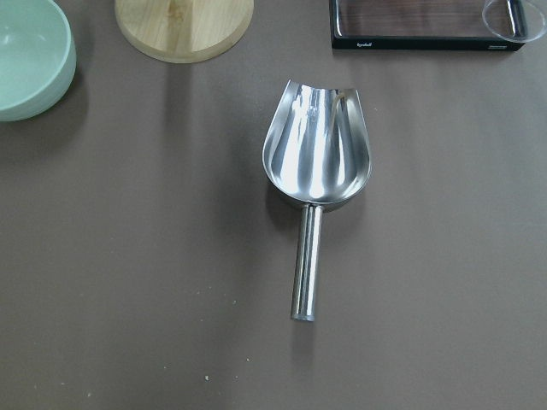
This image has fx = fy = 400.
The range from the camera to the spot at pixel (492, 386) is 0.333m.
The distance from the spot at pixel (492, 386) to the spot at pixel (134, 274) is 0.323m.
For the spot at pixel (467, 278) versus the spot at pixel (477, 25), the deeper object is the spot at pixel (477, 25).
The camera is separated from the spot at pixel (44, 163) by 0.378m.
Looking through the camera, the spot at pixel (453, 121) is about 0.403m away.
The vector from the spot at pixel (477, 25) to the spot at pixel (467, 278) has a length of 0.270m.
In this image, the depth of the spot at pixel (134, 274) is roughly 0.351m.
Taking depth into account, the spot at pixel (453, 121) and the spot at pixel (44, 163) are 0.406m apart.
